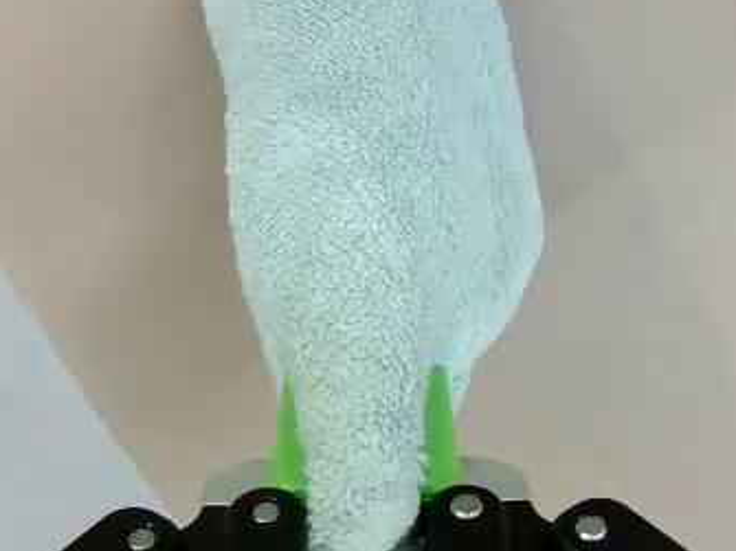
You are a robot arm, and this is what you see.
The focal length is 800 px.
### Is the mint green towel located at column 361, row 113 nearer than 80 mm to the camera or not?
Nope.

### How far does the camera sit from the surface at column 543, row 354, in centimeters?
~31.8 cm.

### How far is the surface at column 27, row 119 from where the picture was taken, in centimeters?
~29.6 cm.

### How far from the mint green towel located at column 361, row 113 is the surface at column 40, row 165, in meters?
~0.194 m.

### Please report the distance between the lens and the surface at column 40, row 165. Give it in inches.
~11.9 in.

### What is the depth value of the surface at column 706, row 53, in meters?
~0.281 m.

